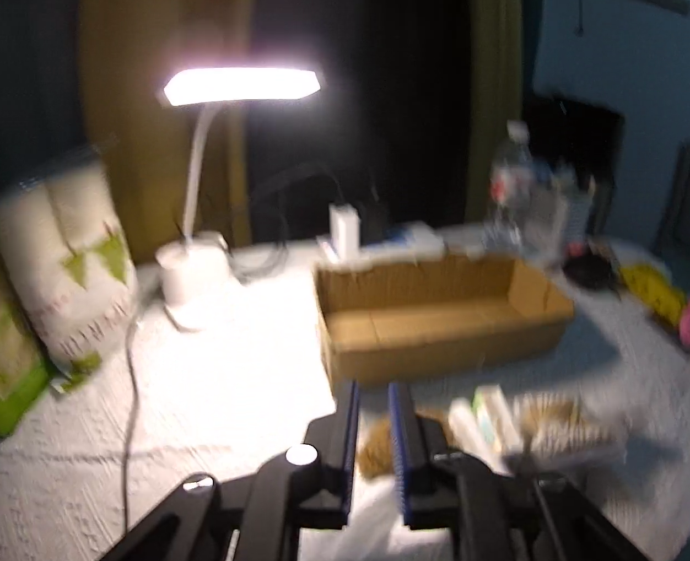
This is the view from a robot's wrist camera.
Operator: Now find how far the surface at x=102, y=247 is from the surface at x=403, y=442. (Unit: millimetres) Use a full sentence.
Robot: The 3D distance between the surface at x=403, y=442 and the surface at x=102, y=247 comes to 346 millimetres.
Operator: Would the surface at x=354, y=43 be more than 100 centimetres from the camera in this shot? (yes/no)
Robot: no
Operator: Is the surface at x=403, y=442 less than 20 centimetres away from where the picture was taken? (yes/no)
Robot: yes
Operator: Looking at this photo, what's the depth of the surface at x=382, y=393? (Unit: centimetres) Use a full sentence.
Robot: The surface at x=382, y=393 has a depth from the camera of 29.4 centimetres.
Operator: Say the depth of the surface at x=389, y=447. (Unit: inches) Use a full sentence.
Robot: The camera is separated from the surface at x=389, y=447 by 8.4 inches.
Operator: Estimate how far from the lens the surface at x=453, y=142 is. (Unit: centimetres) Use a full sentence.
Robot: In this image, the depth of the surface at x=453, y=142 is roughly 103.3 centimetres.
